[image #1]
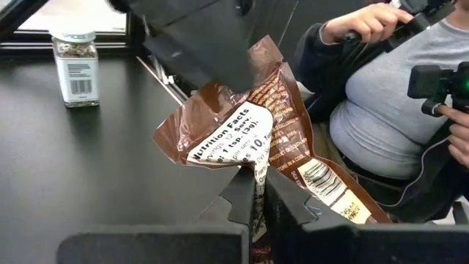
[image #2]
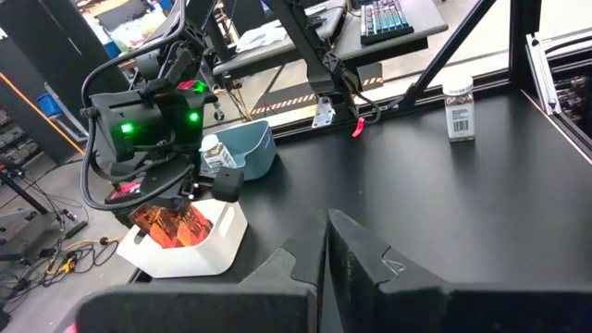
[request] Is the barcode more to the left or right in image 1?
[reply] left
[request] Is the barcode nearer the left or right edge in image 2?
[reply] right
